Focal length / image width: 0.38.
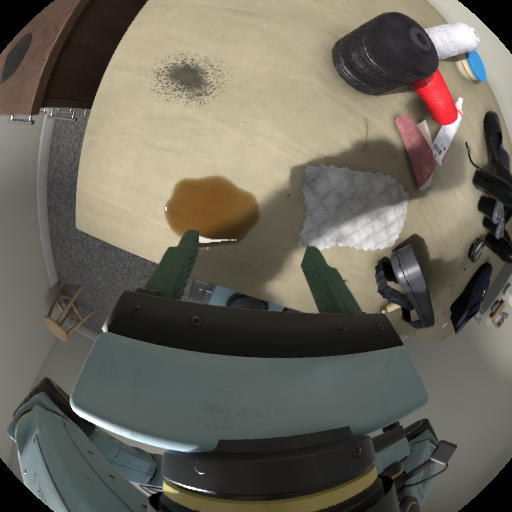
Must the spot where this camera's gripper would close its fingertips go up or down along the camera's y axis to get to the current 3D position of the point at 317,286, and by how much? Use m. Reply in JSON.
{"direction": "down", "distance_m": 0.026}

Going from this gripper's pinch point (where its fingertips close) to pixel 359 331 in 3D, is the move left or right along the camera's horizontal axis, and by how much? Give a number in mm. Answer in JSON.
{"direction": "right", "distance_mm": 42}

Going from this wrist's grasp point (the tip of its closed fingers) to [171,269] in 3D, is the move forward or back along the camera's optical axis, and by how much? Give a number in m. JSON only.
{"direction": "back", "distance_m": 0.057}

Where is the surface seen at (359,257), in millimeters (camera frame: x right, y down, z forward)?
(178, 3, 305)

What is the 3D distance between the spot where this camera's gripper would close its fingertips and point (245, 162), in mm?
131

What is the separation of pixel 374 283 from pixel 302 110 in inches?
12.99

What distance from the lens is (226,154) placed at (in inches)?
8.55

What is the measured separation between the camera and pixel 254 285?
325mm

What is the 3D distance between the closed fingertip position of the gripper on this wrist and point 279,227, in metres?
0.13

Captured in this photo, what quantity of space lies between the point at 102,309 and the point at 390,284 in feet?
6.83

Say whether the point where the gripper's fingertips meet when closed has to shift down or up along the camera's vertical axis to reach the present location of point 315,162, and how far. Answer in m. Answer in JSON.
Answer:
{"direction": "up", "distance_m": 0.115}

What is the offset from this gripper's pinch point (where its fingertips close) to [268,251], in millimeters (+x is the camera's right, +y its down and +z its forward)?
(21, -1, 139)

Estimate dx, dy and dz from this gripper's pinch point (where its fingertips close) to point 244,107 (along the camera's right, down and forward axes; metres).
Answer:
(-0.011, -0.171, 0.034)

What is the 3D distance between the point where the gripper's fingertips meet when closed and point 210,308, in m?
0.09

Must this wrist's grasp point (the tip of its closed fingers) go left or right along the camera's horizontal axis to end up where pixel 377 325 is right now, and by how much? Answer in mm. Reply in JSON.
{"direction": "right", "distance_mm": 52}

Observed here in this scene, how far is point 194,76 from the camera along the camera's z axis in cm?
15.9

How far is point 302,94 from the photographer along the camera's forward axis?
0.18 meters

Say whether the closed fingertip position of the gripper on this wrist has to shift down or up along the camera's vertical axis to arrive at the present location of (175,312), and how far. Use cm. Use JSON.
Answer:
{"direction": "down", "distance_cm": 2.4}

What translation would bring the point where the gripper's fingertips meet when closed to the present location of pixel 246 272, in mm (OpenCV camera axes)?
(-13, 32, 157)

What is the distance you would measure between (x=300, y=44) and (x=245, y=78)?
0.297ft
